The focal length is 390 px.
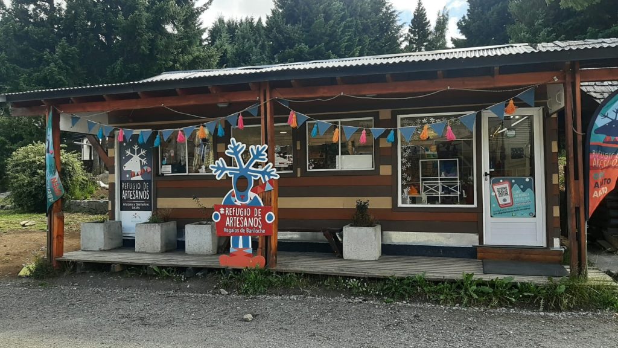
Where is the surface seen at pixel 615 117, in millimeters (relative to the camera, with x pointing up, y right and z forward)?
(626, 3396, 4309)

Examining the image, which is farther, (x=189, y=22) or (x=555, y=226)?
(x=189, y=22)

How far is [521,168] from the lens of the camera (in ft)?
18.8

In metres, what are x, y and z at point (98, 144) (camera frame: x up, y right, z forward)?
(0.54, -3.91, 7.21)

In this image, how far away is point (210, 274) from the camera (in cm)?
570

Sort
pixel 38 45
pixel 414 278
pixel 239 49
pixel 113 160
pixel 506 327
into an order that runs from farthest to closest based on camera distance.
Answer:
1. pixel 239 49
2. pixel 38 45
3. pixel 113 160
4. pixel 414 278
5. pixel 506 327

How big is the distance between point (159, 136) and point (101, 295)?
8.12 ft

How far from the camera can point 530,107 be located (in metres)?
5.67

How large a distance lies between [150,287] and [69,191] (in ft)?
36.2

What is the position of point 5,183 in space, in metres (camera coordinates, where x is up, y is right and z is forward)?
(-0.47, -14.44, 18.47)

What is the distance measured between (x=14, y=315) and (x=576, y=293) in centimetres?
641

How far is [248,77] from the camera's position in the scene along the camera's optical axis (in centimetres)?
521

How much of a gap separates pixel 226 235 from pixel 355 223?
1.90m

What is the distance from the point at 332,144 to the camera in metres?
6.44

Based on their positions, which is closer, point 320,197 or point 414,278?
point 414,278

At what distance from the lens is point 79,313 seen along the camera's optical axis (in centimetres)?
461

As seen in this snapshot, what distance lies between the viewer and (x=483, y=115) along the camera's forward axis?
585cm

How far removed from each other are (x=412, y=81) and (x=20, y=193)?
1451 centimetres

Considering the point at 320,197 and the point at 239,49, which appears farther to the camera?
the point at 239,49

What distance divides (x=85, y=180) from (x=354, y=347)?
1479 centimetres

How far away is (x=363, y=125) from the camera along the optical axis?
631 cm

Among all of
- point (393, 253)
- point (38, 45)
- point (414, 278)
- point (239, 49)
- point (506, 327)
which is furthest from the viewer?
point (239, 49)

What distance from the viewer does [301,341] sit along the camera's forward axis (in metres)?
3.65
